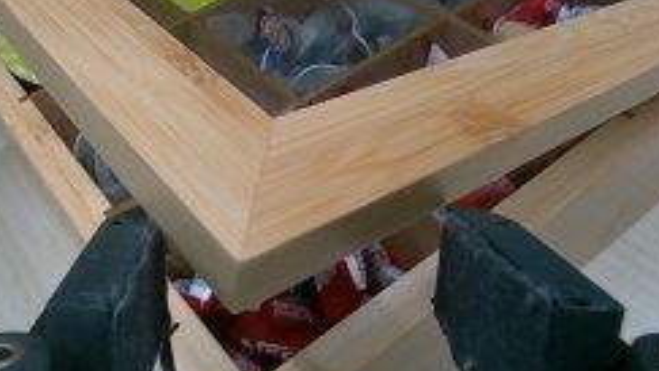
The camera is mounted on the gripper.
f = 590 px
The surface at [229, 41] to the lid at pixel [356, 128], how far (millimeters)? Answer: approx. 128 mm
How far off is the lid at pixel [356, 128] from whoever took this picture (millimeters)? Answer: approx. 102 mm
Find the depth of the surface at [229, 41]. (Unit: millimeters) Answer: approx. 215 mm
